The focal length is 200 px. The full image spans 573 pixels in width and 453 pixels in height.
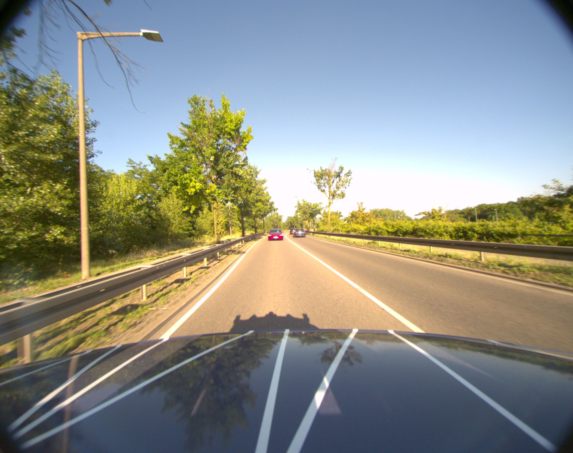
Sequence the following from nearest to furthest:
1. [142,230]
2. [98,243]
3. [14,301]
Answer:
[14,301] < [98,243] < [142,230]

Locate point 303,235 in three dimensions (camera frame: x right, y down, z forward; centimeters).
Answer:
(224, 99, 2853)

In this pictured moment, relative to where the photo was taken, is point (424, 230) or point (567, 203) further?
point (424, 230)

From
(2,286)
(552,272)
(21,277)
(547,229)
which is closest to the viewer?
(552,272)

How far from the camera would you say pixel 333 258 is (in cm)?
999

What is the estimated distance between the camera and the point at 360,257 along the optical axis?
10.3 meters

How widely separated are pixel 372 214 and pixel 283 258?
2315cm

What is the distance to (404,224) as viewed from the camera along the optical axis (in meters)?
16.7

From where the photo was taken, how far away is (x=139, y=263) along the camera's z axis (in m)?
10.7

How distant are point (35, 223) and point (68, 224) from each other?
1565 millimetres

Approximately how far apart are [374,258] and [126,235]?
55.3 feet

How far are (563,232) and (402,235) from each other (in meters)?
8.38

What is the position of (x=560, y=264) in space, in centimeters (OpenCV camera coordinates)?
(594, 78, 438)

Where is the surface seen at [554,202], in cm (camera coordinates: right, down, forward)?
(1196, -116, 902)

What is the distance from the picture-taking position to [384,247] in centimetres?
1254

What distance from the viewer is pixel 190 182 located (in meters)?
10.9

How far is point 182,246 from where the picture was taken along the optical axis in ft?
61.3

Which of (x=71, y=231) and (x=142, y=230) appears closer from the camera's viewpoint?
(x=71, y=231)

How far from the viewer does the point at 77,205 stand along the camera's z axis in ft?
27.6

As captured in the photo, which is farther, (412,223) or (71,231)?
(412,223)

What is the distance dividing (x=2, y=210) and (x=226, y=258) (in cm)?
741

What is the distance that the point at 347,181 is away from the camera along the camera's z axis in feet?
83.5

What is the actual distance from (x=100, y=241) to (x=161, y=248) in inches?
236
